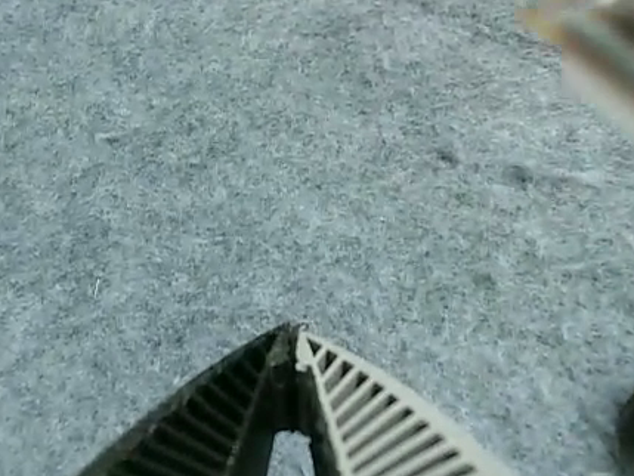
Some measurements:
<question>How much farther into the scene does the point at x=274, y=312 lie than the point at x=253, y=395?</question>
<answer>8.4 cm</answer>
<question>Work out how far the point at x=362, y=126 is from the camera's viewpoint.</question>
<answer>21.6 cm</answer>
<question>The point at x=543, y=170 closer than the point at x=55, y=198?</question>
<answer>yep</answer>
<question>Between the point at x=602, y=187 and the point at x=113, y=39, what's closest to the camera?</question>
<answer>the point at x=602, y=187</answer>
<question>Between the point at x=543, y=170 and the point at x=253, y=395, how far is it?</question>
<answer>12.5 cm</answer>
